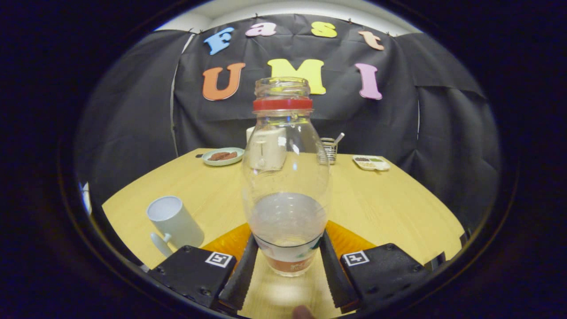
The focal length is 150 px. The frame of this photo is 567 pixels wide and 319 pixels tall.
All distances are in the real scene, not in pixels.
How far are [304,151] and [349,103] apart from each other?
812 millimetres

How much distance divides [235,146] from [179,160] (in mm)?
367

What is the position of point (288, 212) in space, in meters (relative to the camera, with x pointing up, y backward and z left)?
(-0.032, -0.082, 0.000)

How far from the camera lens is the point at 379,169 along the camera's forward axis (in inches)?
19.08

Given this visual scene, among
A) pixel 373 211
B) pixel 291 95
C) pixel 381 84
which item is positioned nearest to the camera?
pixel 291 95

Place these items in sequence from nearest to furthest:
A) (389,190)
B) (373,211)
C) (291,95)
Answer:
(291,95)
(373,211)
(389,190)

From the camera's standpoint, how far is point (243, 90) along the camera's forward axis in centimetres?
75.7

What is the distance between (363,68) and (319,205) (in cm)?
99.6

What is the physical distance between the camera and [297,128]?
77 millimetres

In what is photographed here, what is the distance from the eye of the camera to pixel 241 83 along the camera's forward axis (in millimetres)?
747

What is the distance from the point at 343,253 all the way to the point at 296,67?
0.958m

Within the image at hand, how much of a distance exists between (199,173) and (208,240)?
14.40 inches

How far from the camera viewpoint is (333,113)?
733 mm

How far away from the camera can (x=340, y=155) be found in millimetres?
661

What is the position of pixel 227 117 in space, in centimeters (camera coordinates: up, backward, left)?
(34.7, -81.4, 38.4)

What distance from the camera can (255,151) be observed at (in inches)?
3.14

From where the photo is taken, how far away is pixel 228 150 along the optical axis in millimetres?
688

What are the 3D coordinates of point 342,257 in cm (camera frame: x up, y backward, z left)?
(-6.6, -6.8, -3.4)

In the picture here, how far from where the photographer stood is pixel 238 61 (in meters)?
0.698

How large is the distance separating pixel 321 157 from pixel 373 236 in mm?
257

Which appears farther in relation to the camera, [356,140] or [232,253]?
[356,140]

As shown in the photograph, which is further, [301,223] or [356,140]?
[356,140]

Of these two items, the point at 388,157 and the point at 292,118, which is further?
the point at 388,157
